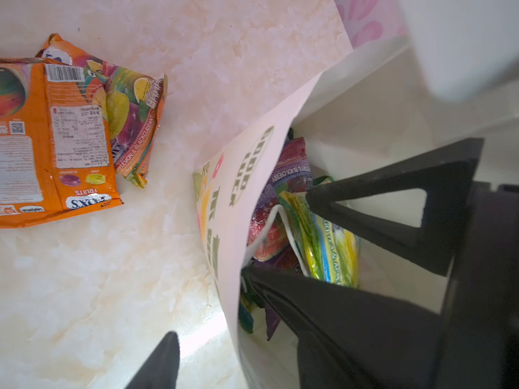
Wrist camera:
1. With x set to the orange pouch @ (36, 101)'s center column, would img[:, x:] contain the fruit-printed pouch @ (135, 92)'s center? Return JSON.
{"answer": "yes"}
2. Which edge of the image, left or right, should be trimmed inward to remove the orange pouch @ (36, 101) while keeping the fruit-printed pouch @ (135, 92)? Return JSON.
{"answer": "left"}
